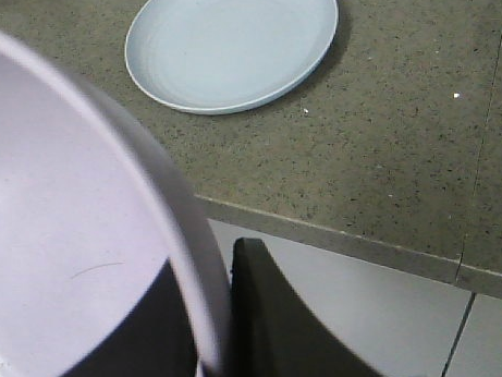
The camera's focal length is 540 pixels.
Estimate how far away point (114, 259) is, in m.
0.141
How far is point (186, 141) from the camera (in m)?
0.518
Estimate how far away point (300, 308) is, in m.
0.088
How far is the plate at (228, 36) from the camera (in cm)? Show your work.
Actual span ≈ 22.1 cm
Endpoints: (129, 69), (335, 1)
Span in the image = √((335 − 129)² + (69 − 1)²) = 217 px
Depth = focal length × actual span ÷ span in the image = 540 × 22.1 ÷ 217 = 55.0 cm
